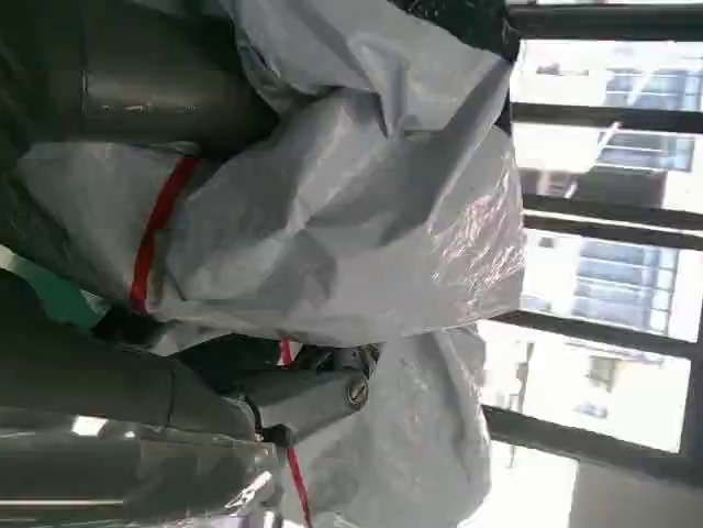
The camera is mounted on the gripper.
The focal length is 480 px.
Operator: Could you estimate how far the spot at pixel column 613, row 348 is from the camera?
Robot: 2.723 m
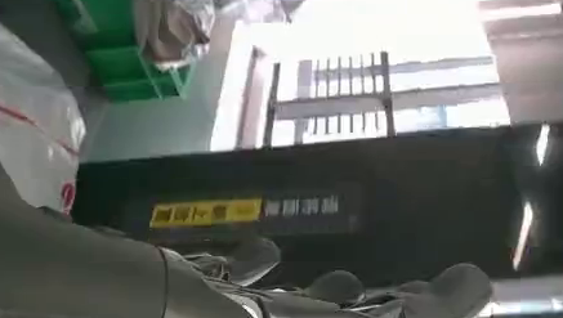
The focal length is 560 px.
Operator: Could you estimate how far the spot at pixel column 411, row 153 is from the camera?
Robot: 0.465 m
